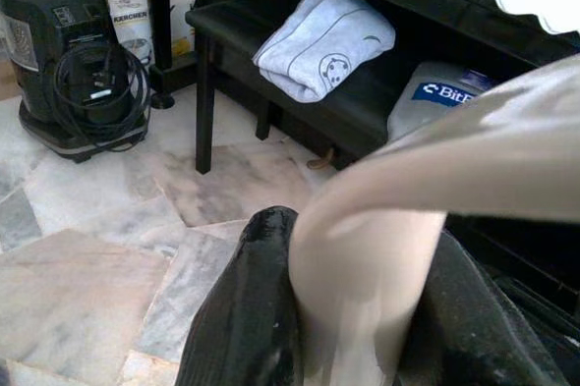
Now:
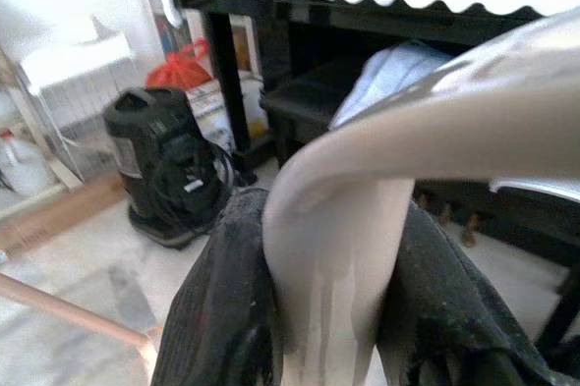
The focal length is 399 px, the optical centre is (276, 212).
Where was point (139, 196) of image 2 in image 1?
[33, 94]
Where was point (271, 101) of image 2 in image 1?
[199, 18]
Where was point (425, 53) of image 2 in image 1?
[357, 4]
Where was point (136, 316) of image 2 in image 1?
[17, 224]
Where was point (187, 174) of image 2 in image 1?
[94, 80]
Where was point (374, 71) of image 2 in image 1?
[306, 10]
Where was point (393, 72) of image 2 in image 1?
[324, 16]
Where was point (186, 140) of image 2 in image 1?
[97, 41]
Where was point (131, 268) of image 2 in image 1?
[16, 173]
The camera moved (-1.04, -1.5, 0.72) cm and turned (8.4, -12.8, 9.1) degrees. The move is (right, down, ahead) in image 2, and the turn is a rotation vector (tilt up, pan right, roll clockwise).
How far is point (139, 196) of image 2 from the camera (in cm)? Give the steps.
In image 1: (33, 94)
Lens distortion: small
With the camera's turn undone = (33, 94) rotated by (-8.4, 12.8, -9.1) degrees = (137, 192)
Shift in y = 192 - 196 = -4 px, too small to triangulate
Depth by eye ≈ 109.7 cm
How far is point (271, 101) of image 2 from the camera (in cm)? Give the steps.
In image 1: (199, 18)
Lens distortion: small
With the camera's turn undone = (199, 18) rotated by (-8.4, 12.8, -9.1) degrees = (268, 96)
Shift in y = 96 - 101 = -5 px, too small to triangulate
Depth by eye ≈ 84.0 cm
